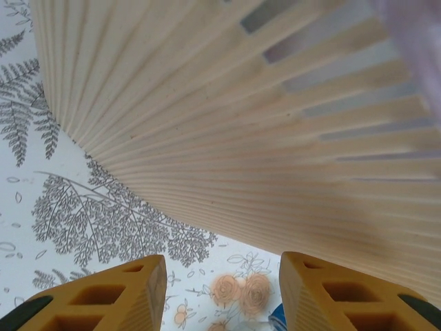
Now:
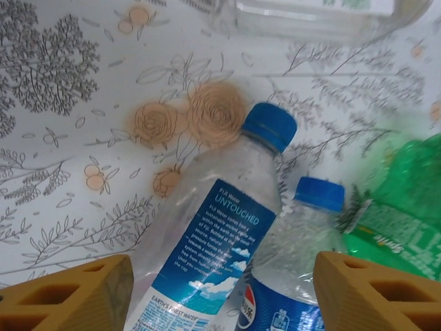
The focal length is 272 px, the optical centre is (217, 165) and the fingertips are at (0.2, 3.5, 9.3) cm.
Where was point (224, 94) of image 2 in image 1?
[262, 283]
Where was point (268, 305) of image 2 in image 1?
out of view
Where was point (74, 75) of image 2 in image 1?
[201, 244]
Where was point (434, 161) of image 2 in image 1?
out of view
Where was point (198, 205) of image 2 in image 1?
out of view
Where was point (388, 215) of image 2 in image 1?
out of view
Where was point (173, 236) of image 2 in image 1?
out of view
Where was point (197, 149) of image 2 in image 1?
[238, 314]
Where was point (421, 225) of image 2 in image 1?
out of view
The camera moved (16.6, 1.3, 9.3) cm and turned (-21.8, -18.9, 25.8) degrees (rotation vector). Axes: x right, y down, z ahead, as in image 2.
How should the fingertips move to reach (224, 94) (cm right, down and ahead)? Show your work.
Match in image 1: (262, 283)
Lens distortion: small
With the camera's turn undone = (262, 283) rotated by (21.8, 18.9, -25.8) degrees = (383, 130)
Disparity in x = 383 - 224 = 159 px
Pixels from centre = 383 - 217 = 166 px
Depth = (focal length × move right - pixels from centre × move ahead) / disparity = (272 × 16.6 - 166 × 9.3) / 159 = (4515.2 - 1543.8) / 159 = 2971.4 / 159 = 18.7 cm
Right of the camera = (x - centre x) × depth / focal length = (224 - 217) × 18.7 / 272 = 0.5 cm
Down from the camera = (y - centre y) × depth / focal length = (94 - 165) × 18.7 / 272 = -4.9 cm
From the fingertips = (right, down, depth) - fingertips = (0.5, -4.9, 18.7) - (0.2, 3.5, 9.3) = (0.3, -8.4, 9.4) cm
Between the fingers? no
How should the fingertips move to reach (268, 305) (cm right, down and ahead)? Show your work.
Match in image 1: out of view, so can't triangulate
Depth ≈ 15.8 cm
Right of the camera = (x - centre x) × depth / focal length = (268 - 217) × 15.8 / 272 = 3.0 cm
Down from the camera = (y - centre y) × depth / focal length = (305 - 165) × 15.8 / 272 = 8.1 cm
From the fingertips = (right, down, depth) - fingertips = (3.0, 8.1, 15.8) - (0.2, 3.5, 9.3) = (2.8, 4.6, 6.5) cm
Between the fingers? no
